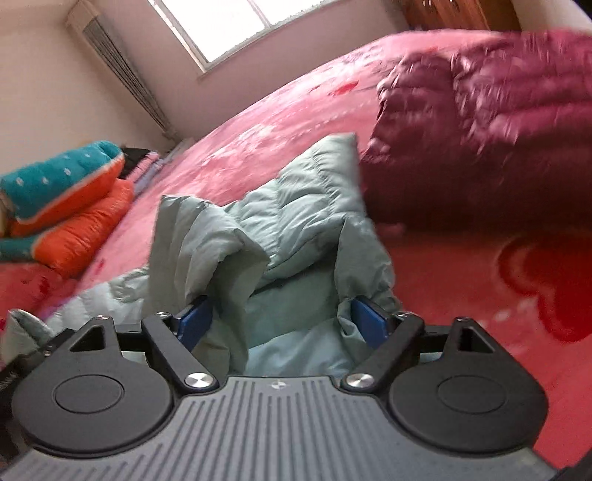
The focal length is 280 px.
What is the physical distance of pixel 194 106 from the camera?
6.649ft

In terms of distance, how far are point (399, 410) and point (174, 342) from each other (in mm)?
66

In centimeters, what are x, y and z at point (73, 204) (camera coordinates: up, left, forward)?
(15.1, 75.6, 72.4)

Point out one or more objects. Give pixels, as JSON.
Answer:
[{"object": "dark red puffer jacket", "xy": [481, 121]}]

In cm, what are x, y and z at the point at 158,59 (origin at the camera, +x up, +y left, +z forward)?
(161.3, 113.9, 173.1)

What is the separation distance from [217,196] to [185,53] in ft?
7.073

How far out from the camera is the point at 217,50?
1793 millimetres

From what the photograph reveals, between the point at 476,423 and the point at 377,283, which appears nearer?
the point at 476,423

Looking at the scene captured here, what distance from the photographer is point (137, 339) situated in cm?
8.3

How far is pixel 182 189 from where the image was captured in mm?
596

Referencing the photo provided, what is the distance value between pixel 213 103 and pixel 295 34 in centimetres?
89.2

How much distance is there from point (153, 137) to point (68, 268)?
6.113 ft

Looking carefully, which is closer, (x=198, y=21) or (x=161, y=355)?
(x=161, y=355)

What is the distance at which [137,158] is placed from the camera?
1312 millimetres

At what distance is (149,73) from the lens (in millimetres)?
1802

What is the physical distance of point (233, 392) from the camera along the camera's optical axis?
2.21 inches

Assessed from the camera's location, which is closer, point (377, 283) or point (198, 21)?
point (377, 283)

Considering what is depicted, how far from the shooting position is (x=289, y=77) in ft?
6.140
